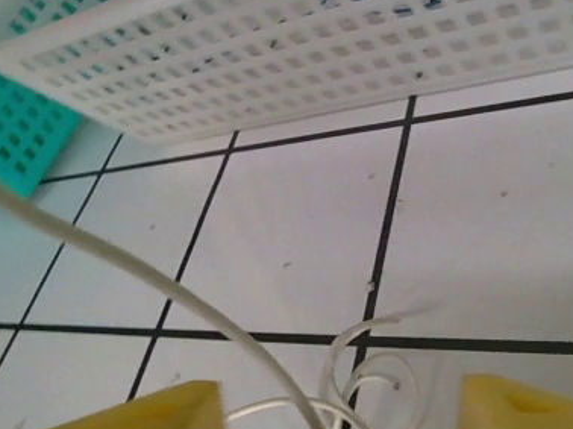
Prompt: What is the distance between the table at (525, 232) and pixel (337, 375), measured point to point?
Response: 0.080m

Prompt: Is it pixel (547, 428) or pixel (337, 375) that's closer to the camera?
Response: pixel (547, 428)

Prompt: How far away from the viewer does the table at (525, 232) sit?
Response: 0.196m

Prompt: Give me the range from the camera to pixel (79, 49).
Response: 0.243m

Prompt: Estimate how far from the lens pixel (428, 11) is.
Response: 0.196m

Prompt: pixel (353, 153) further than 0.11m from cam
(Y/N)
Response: Y

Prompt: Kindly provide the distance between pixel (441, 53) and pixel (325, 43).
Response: 0.044m

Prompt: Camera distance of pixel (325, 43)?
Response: 0.220m

